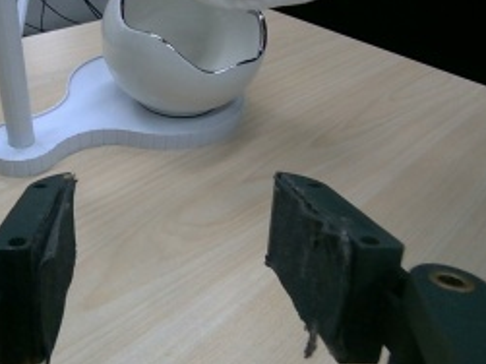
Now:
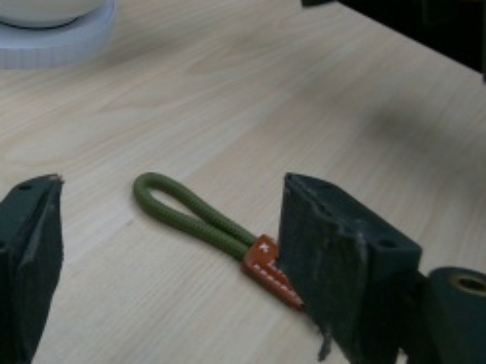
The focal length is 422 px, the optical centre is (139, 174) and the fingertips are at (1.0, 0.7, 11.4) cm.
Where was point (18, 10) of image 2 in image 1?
[171, 103]
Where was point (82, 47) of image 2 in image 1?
[222, 129]
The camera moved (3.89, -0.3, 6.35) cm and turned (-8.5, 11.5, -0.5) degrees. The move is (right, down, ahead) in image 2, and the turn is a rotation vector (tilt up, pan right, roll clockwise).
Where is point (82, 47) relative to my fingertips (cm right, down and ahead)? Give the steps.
Match in image 1: (222, 129)
Lens distortion: small
Without the rotation = (222, 129) rotated by (8.5, -11.5, 0.5) degrees = (138, 66)
Parallax in x = 138 - 82 = 56 px
Pixels from centre = 138 - 139 = -1 px
Depth = (focal length * move right - pixels from centre * move ahead) / parallax = (422 * 3.89 - (-1) * 6.35) / 56 = (1641.58 - (-6.35)) / 56 = 1647.93 / 56 = 29.4 cm
Right of the camera = (x - centre x) * depth / focal length = (82 - 139) * 29.4 / 422 = -4.0 cm
Down from the camera = (y - centre y) * depth / focal length = (47 - 174) * 29.4 / 422 = -8.8 cm
Offset = (right, down, depth) - fingertips = (-4.0, -8.8, 29.4) - (1.0, 0.7, 11.4) = (-5.0, -9.5, 18.0) cm
Between the fingers? no
